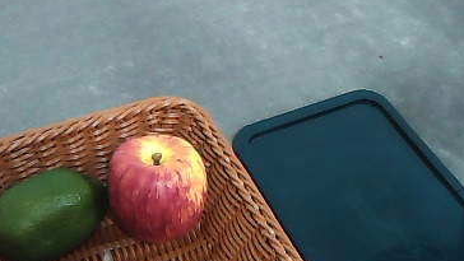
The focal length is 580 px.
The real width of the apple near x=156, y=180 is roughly 2.6 in.
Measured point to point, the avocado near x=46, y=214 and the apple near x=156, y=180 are 3.0 in apart.
